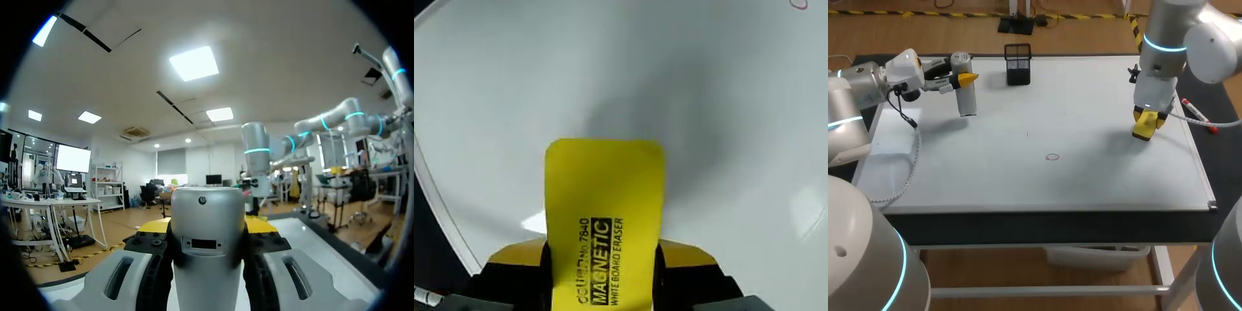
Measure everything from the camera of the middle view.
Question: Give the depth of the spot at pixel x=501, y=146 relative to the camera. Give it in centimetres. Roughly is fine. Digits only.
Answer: 15

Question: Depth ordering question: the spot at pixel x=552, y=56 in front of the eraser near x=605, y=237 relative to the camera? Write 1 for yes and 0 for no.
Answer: 0

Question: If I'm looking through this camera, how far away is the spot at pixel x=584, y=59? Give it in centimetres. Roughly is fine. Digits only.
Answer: 15

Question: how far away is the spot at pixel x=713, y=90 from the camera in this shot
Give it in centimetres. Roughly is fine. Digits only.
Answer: 16

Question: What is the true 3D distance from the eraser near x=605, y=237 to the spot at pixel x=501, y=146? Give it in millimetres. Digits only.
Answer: 106

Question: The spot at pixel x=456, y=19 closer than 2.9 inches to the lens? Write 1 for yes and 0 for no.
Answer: 0

